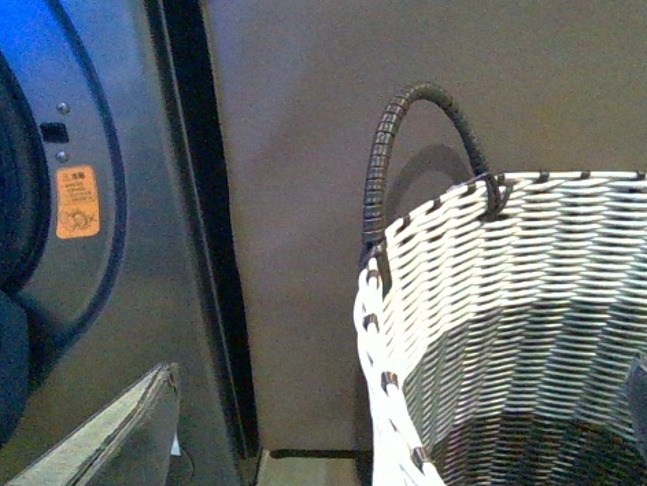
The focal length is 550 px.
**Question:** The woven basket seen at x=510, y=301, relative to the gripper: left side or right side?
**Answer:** right

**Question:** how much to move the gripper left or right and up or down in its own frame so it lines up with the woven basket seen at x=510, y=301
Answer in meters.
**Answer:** right 0.131 m, down 0.198 m

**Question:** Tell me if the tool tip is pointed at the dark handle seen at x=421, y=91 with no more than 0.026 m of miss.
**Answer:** no

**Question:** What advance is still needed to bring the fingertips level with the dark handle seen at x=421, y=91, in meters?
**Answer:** about 0.262 m

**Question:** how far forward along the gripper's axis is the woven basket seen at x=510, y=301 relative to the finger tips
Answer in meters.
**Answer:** about 0.301 m

